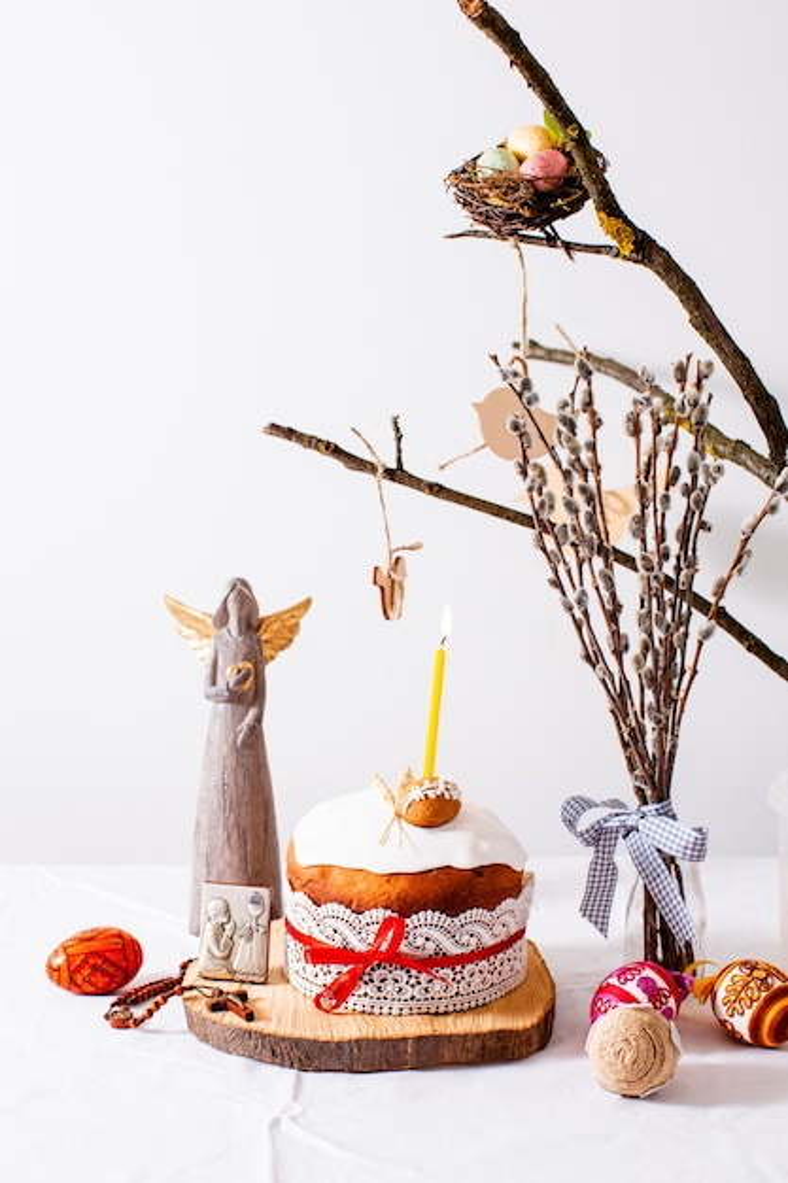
Does the gingham ribbon bow at pixel (643,855) stretch wider than 0.2 feet?
A) Yes
B) No
A

Width across the easter cake at pixel (405,902), please.
A) 0.2 feet
B) 0.5 feet
C) 0.3 feet
D) 0.1 feet
B

What is the longest dimension of the gingham ribbon bow at pixel (643,855)?
A) 0.6 feet
B) 0.4 feet
C) 0.2 feet
D) 1.0 feet
B

Distance, the angel figurine at pixel (237,741) to the gingham ribbon bow at pixel (643,855)?
A) 1.5 feet
B) 2.4 feet
C) 0.9 feet
C

